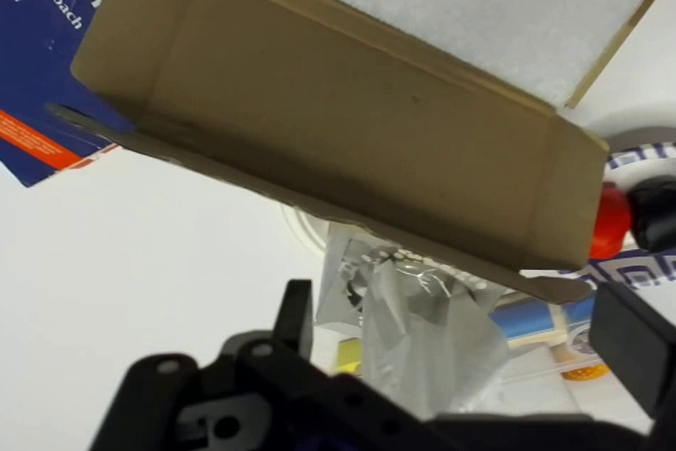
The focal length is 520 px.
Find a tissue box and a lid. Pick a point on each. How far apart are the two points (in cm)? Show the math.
Tissue box: pixel (423, 316), depth ~ 32.9 cm
Lid: pixel (354, 123), depth ~ 31.6 cm
Offset in the image plane ~ 12.6 cm
Depth offset = 32.9 - 31.6 = 1.3 cm
Straight-line distance = sqrt(offset in the image plane**2 + depth offset**2) = sqrt(12.6**2 + 1.3**2) = 12.7 cm
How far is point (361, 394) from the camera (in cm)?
9.3
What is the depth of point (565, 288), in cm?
32.8
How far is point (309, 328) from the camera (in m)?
0.144
